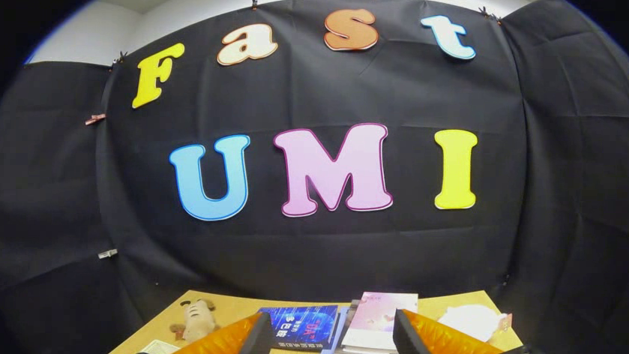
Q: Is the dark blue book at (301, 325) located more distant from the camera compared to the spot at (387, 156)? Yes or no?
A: no
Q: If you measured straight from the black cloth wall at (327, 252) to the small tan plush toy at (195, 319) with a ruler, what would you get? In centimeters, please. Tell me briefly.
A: Around 51.7 cm.
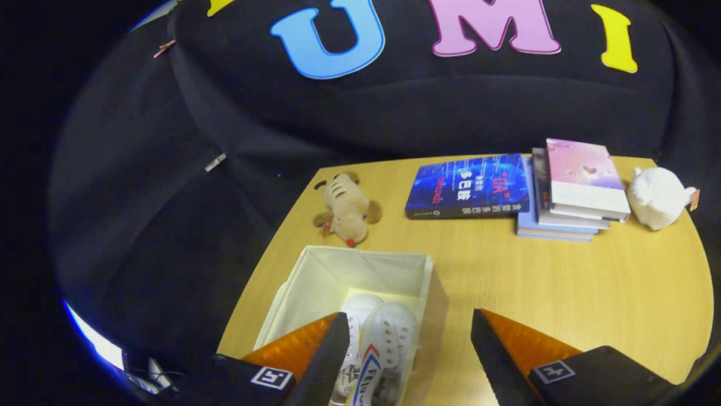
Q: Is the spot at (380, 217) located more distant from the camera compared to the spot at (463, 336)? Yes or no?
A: yes
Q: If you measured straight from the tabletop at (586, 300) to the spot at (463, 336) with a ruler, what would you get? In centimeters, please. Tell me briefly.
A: Around 22.8 cm.
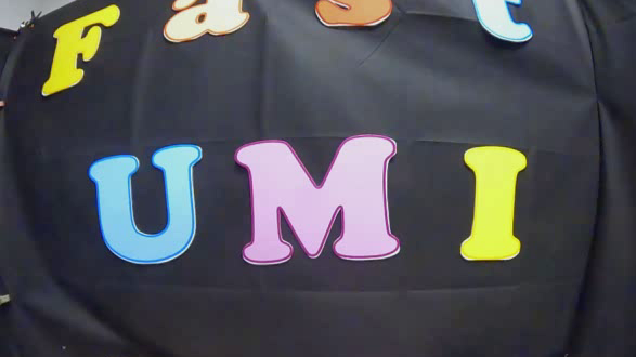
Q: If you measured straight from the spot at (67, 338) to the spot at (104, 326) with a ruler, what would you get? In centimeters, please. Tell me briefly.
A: Around 19.0 cm.
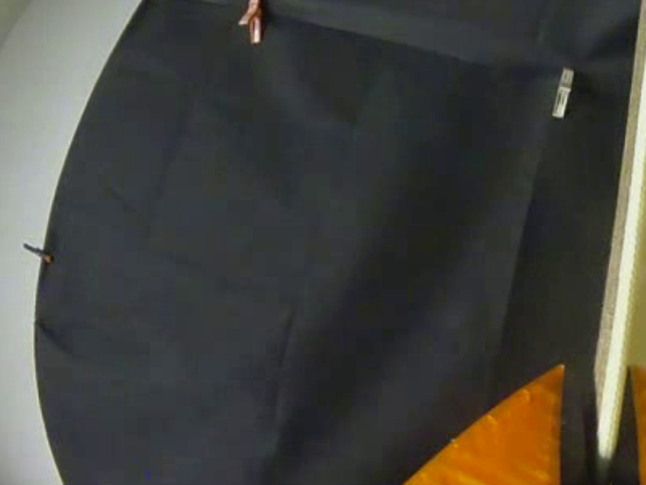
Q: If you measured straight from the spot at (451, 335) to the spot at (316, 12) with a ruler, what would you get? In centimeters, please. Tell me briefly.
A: Around 83.9 cm.
